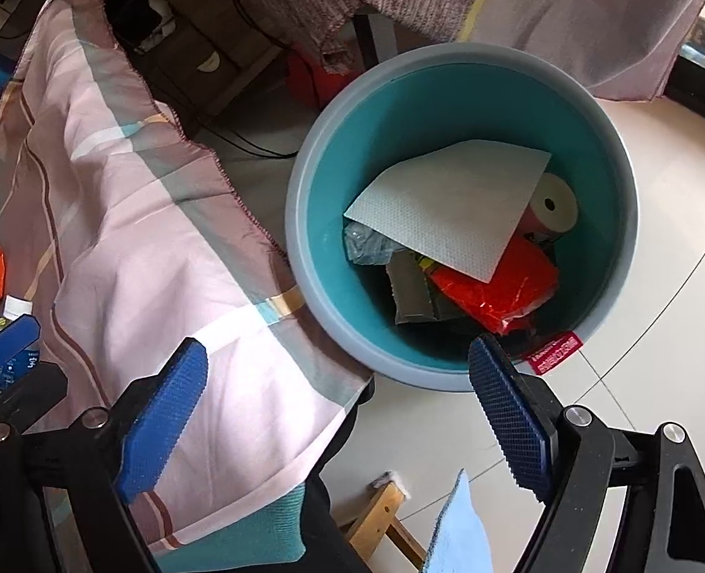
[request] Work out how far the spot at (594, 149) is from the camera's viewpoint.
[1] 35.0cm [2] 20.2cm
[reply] [2] 20.2cm
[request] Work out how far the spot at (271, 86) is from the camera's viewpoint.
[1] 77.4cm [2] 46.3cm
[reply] [1] 77.4cm
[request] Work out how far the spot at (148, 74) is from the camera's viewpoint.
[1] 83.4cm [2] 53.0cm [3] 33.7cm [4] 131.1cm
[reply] [2] 53.0cm
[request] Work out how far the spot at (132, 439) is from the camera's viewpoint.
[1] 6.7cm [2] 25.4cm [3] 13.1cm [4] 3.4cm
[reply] [1] 6.7cm
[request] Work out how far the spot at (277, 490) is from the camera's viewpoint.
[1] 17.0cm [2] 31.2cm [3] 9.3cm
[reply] [1] 17.0cm
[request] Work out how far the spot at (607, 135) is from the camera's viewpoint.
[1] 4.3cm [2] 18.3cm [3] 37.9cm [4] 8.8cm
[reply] [2] 18.3cm
